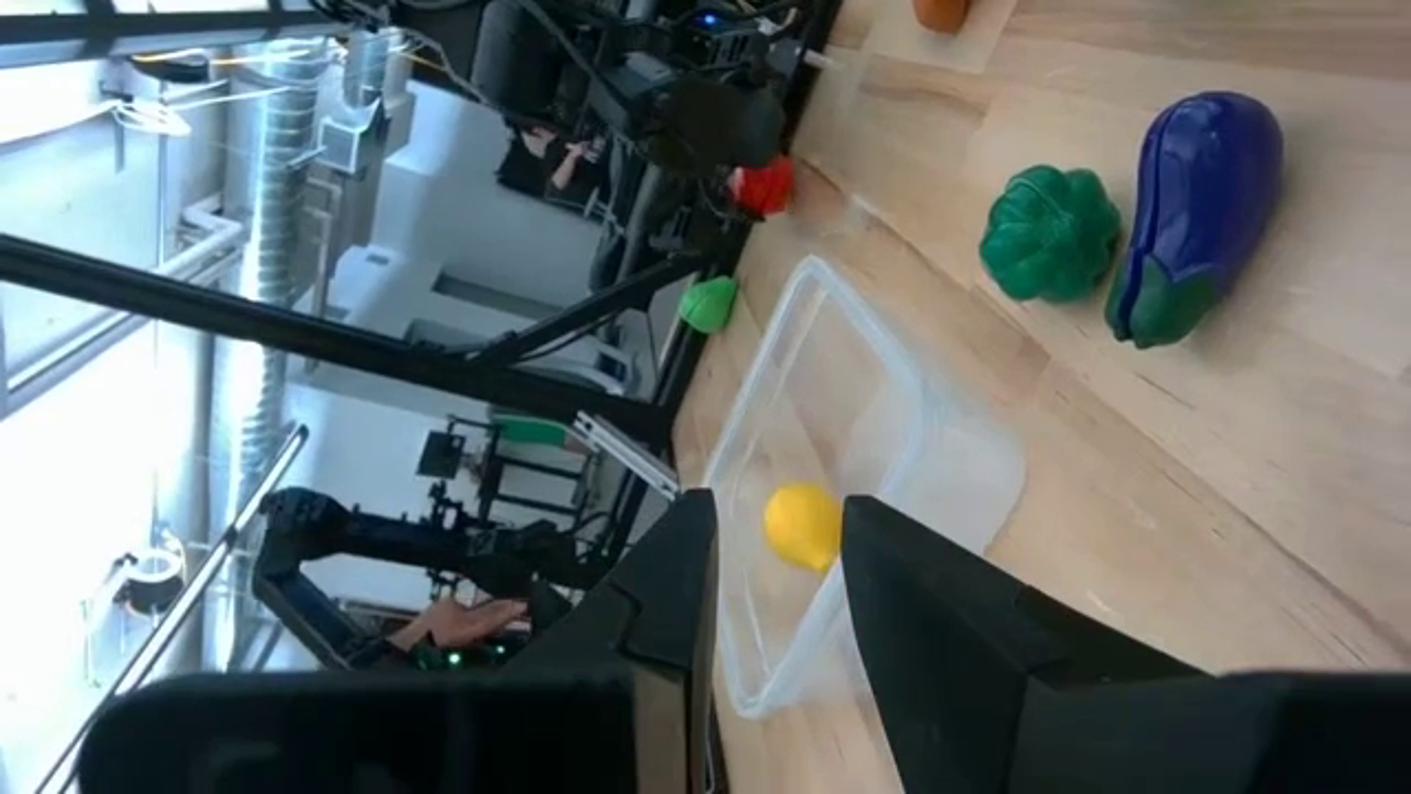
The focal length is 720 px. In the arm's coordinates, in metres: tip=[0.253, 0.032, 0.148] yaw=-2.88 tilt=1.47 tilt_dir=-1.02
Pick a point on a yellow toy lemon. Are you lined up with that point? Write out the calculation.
Yellow toy lemon: pixel (801, 510)
Spot straight below the gripper: right of the image
Gap right in the image: about -0.168 m
Gap up in the image: about 0.187 m
Image right, in the arm's axes = (cos(yaw), sin(yaw)) = (cos(-2.88), sin(-2.88)) = (-0.966, -0.259)
Image up, in the arm's axes = (-sin(yaw), cos(yaw)) = (0.259, -0.966)
Move = gap right * image right + gap up * image up = -0.168 * (-0.966, -0.259) + 0.187 * (0.259, -0.966) = (0.211, -0.137) m
Goal = tip + move = (0.253, 0.032) + (0.211, -0.137) = (0.464, -0.105) m
Distance to move = sqrt(0.211^2 + (-0.137)^2) = 0.252 m
Lined up (within 0.02 m)? 0.252 >= 0.02, so no
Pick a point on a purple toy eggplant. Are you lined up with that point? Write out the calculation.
Purple toy eggplant: pixel (1213, 151)
Spot straight below the gripper: right of the image
Gap right in the image: about 0.061 m, ignoring height (the point only appears left of the landing spot because of the viewpoint)
Gap up in the image: about 0.127 m
Image right, in the arm's axes = (cos(yaw), sin(yaw)) = (cos(-2.88), sin(-2.88)) = (-0.966, -0.259)
Image up, in the arm's axes = (-sin(yaw), cos(yaw)) = (0.259, -0.966)
Move = gap right * image right + gap up * image up = 0.061 * (-0.966, -0.259) + 0.127 * (0.259, -0.966) = (-0.026, -0.138) m
Goal = tip + move = (0.253, 0.032) + (-0.026, -0.138) = (0.227, -0.106) m
Distance to move = sqrt((-0.026)^2 + (-0.138)^2) = 0.140 m
Lined up (within 0.02 m)? 0.140 >= 0.02, so no
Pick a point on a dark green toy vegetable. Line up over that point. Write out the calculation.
Dark green toy vegetable: pixel (1054, 221)
Spot straight below the gripper: right of the image
Gap right in the image: about 0.020 m, ignoring height (the point only appears left of the landing spot because of the viewpoint)
Gap up in the image: about 0.160 m
Image right, in the arm's axes = (cos(yaw), sin(yaw)) = (cos(-2.88), sin(-2.88)) = (-0.966, -0.259)
Image up, in the arm's axes = (-sin(yaw), cos(yaw)) = (0.259, -0.966)
Move = gap right * image right + gap up * image up = 0.020 * (-0.966, -0.259) + 0.160 * (0.259, -0.966) = (0.022, -0.160) m
Goal = tip + move = (0.253, 0.032) + (0.022, -0.160) = (0.275, -0.128) m
Distance to move = sqrt(0.022^2 + (-0.160)^2) = 0.162 m
Lined up to begin with (within 0.02 m)? 0.162 >= 0.02, so no
